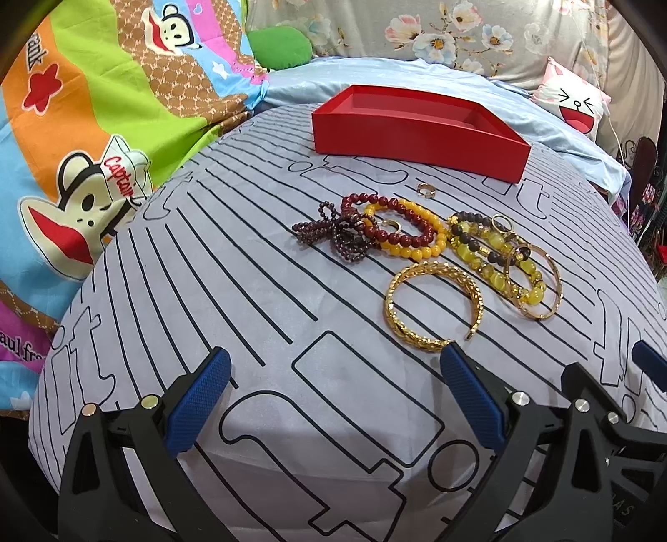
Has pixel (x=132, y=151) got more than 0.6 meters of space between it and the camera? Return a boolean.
false
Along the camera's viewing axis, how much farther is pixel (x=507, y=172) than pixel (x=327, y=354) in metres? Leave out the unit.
0.098
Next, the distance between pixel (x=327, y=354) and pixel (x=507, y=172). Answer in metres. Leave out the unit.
0.268
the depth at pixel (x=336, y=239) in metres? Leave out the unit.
0.167
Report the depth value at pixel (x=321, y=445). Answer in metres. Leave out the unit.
0.094
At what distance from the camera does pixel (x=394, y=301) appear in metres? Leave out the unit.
0.143
